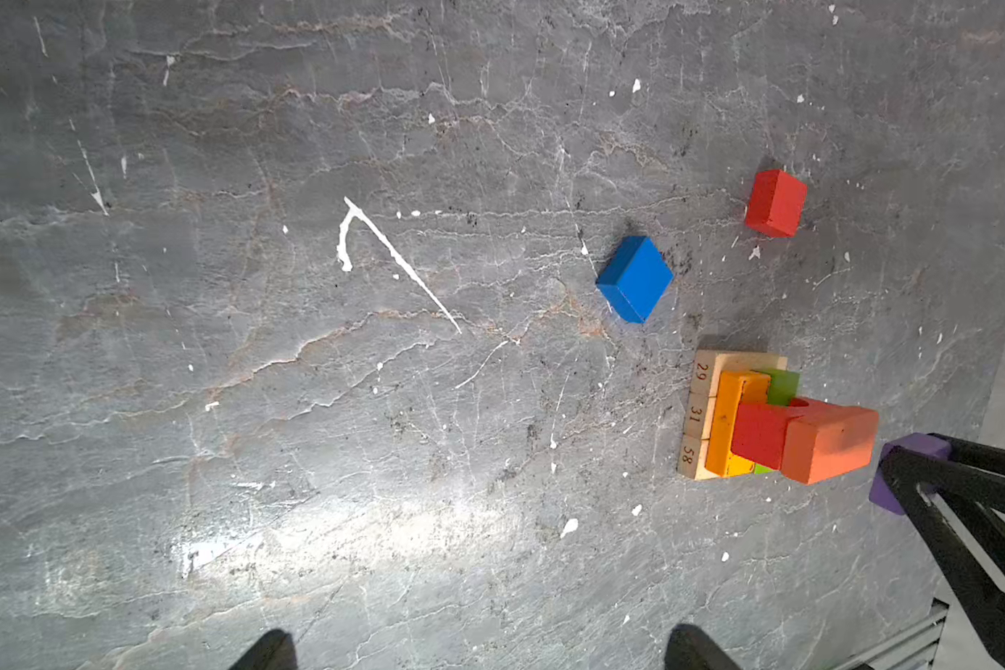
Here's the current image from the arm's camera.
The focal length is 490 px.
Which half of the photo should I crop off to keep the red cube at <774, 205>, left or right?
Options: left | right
left
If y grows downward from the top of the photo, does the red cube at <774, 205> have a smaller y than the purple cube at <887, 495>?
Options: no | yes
yes
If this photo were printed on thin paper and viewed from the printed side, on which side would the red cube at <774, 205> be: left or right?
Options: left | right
right
